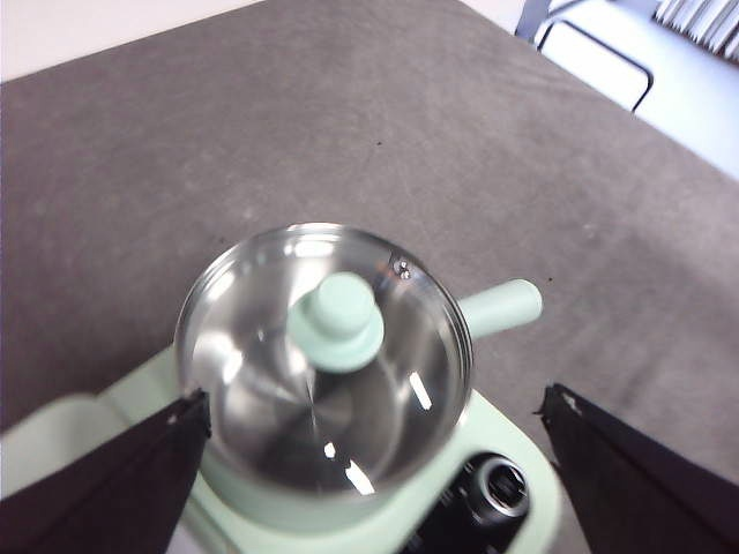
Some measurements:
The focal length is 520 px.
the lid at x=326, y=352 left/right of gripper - left
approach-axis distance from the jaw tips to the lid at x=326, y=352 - 5 in
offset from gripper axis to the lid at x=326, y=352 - 1 in to the left, then 2 in down
